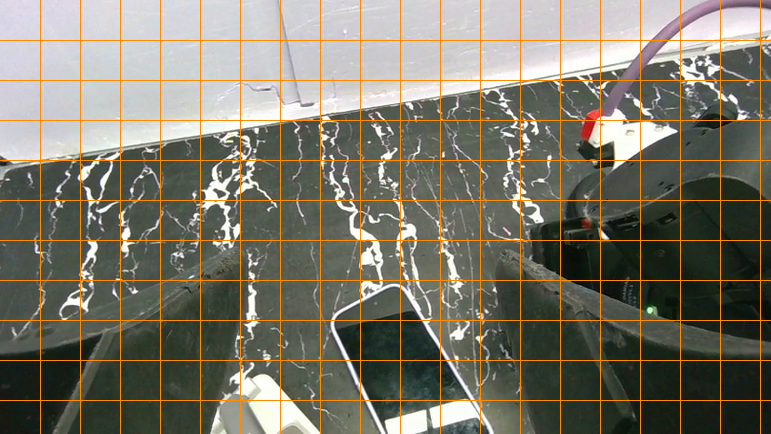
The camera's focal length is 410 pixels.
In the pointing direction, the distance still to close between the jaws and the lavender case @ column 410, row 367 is 1.3 in.
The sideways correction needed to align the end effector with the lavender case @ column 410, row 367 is 1.1 in to the right.
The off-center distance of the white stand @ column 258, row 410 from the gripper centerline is 3.6 in to the left.
